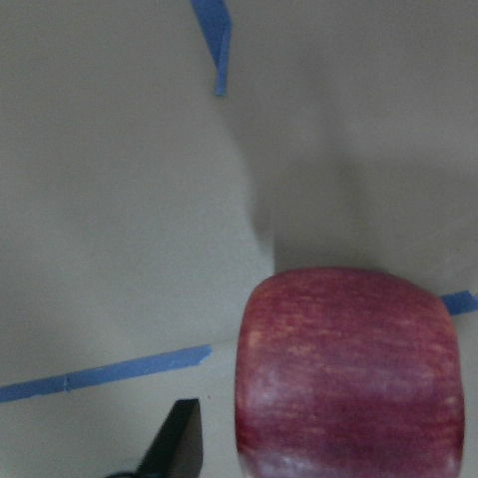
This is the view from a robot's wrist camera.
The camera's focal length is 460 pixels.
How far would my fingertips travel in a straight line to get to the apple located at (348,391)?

About 0.040 m

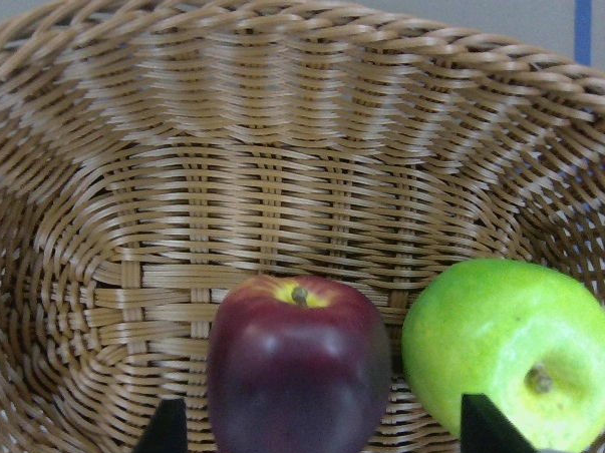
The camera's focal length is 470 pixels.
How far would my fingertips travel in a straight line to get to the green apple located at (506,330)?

About 0.076 m

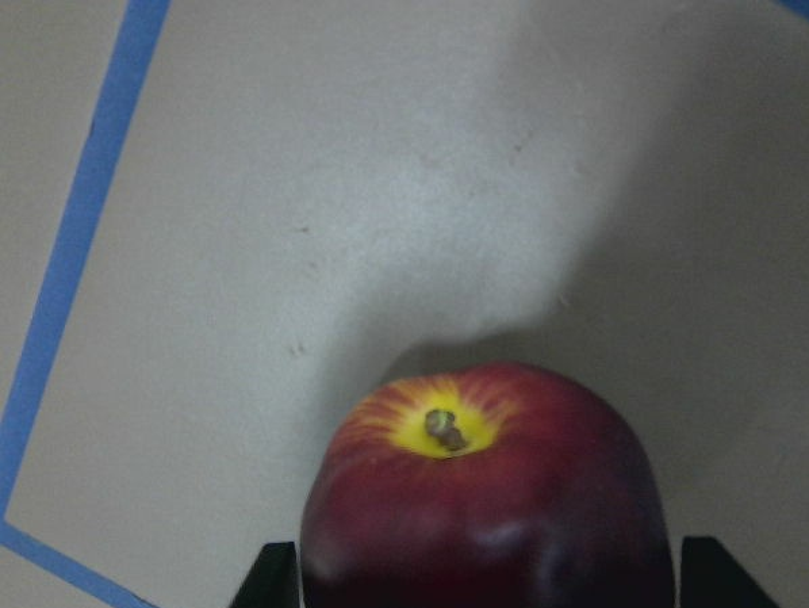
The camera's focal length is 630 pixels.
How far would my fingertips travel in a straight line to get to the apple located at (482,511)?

About 0.051 m

